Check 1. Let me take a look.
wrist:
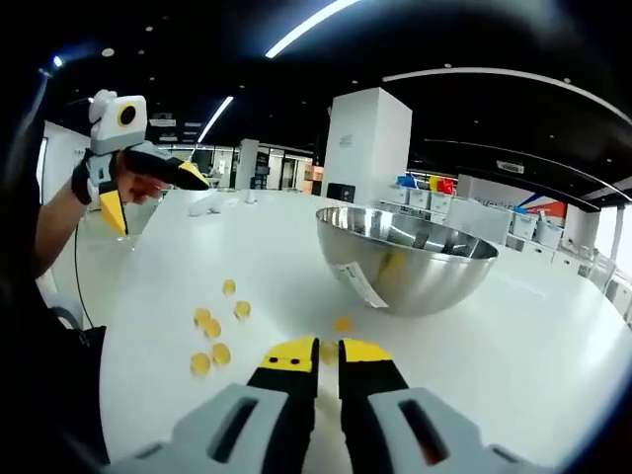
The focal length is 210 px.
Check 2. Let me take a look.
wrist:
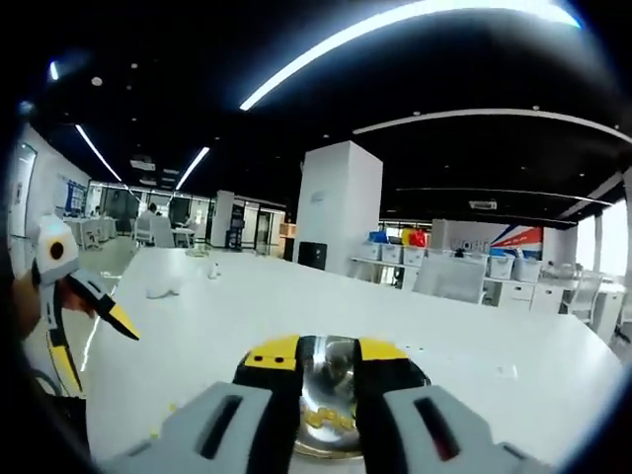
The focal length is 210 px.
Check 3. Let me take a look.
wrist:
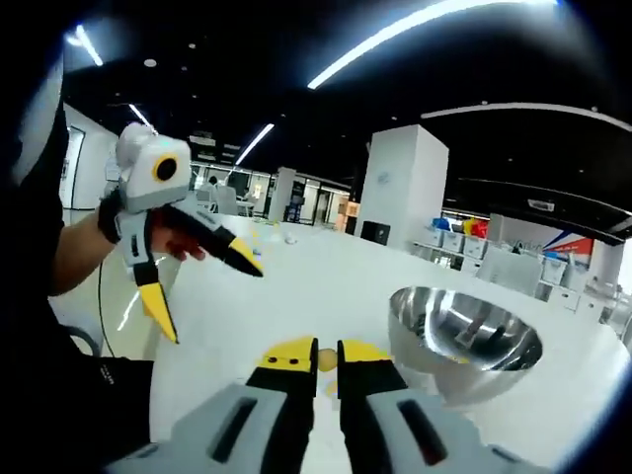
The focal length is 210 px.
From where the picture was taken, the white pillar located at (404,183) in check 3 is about 2835 mm away.
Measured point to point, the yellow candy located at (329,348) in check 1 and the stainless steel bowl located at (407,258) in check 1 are 91 mm apart.
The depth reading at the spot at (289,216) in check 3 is 6089 mm.
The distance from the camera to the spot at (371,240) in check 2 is 2832 mm.
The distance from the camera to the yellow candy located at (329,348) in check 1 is 147 mm.
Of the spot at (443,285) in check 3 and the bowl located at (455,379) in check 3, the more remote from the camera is the spot at (443,285) in check 3.
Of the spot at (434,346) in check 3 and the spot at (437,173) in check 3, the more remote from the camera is the spot at (437,173) in check 3.
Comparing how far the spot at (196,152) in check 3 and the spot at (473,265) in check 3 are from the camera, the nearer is the spot at (473,265) in check 3.
